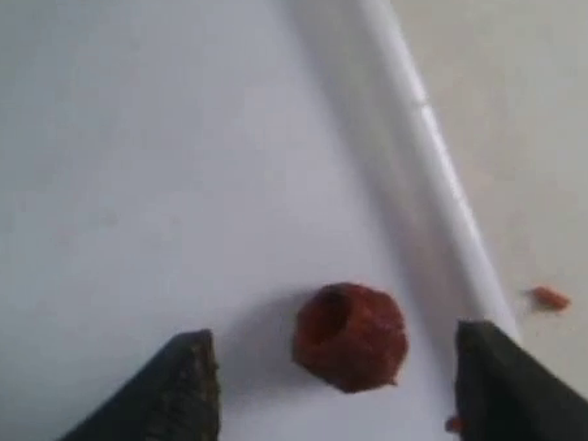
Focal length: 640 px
### i need the depth for the tray at (x=108, y=115)
A rough figure will do.
roughly 6in

### i need the depth for point (x=174, y=217)
A rough figure will do.
roughly 6in

### i need the depth for point (x=193, y=286)
A rough figure will do.
roughly 6in

